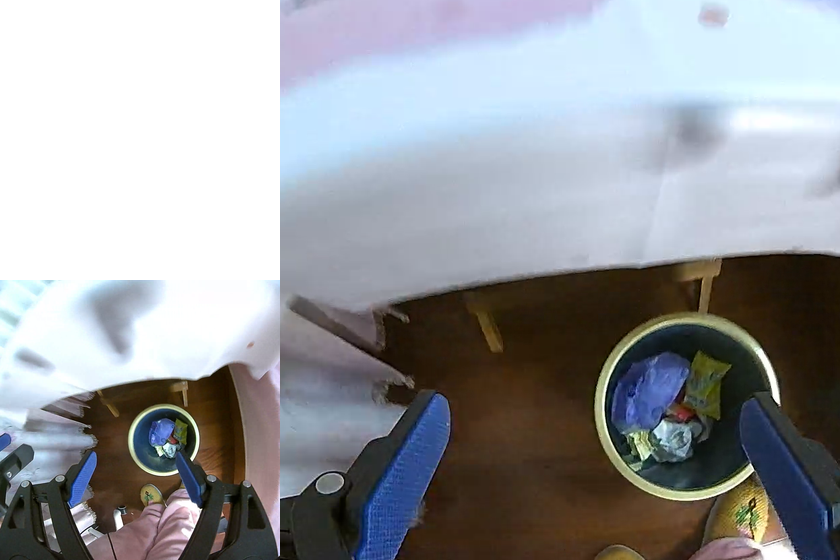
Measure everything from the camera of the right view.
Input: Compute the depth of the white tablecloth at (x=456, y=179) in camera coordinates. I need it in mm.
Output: roughly 190 millimetres
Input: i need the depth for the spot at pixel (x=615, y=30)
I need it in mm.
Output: roughly 165 millimetres
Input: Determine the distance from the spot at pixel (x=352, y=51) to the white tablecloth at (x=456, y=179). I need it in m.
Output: roughly 0.102 metres
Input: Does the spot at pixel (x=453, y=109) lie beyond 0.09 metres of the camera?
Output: yes
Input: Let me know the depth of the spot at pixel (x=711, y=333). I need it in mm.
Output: roughly 567 millimetres
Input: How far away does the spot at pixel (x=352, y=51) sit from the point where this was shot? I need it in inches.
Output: roughly 7.2 inches
